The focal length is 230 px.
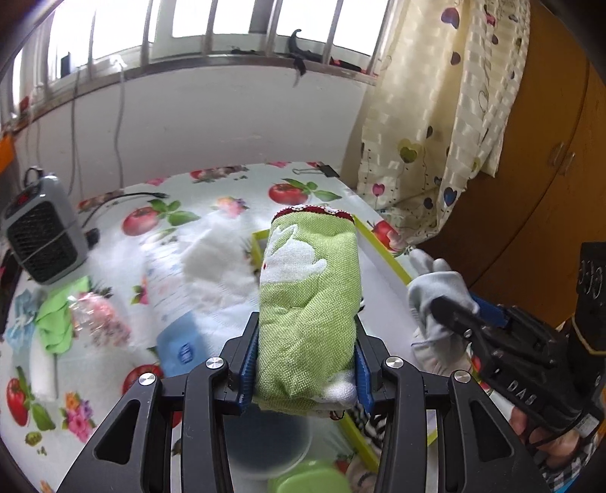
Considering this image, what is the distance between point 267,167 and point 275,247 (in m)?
0.35

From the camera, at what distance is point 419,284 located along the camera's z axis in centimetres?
16.2

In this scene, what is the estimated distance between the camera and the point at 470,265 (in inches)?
31.45

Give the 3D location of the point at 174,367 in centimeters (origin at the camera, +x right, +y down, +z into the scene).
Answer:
(-8.5, 7.3, 12.6)

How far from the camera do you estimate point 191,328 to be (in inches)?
5.26

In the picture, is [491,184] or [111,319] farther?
[491,184]

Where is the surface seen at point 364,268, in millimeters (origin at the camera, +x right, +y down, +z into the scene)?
(81, 14, 297)

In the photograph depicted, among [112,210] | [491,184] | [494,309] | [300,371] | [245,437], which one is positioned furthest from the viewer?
[491,184]

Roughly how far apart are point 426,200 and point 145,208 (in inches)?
28.64

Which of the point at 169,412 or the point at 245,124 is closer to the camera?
the point at 169,412

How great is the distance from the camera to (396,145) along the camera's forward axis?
54.5 centimetres

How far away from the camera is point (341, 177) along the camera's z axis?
689 mm

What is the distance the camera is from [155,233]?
0.904ft

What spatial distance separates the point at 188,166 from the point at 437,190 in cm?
69.8

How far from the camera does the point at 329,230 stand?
12.5 cm

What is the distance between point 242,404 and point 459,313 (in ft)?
0.46

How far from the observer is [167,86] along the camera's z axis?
1.074 feet
